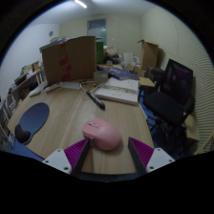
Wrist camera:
Let's figure out how wide the pink mouse at (102, 135) is. Use m.
0.057 meters or so.
Which of the wooden table at (67, 110) and the pink mouse at (102, 135) is at the front, depth-wise?
Going with the pink mouse.
